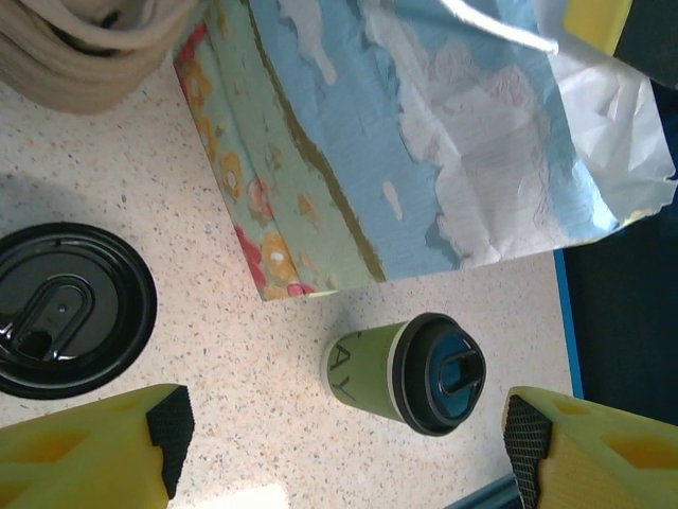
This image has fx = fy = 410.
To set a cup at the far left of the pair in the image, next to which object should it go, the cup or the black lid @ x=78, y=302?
the black lid
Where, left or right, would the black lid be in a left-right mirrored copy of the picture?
right
